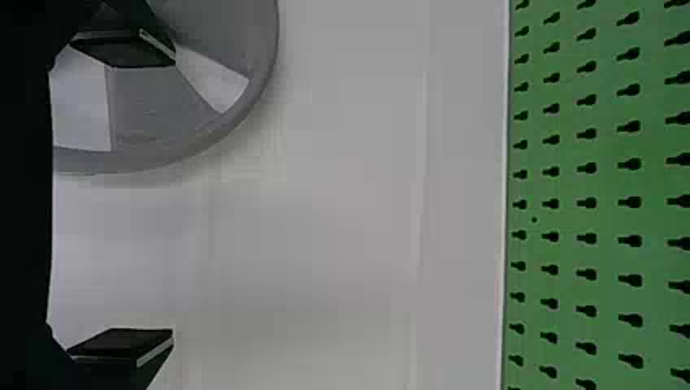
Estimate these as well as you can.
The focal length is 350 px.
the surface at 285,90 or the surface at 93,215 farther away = surface at 285,90
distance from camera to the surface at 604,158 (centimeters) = 47.9
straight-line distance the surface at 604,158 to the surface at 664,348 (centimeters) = 24.4
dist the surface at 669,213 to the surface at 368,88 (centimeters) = 39.5
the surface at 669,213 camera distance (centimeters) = 41.8
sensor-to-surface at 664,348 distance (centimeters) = 41.1
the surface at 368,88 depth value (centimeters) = 44.8
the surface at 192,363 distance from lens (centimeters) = 32.6
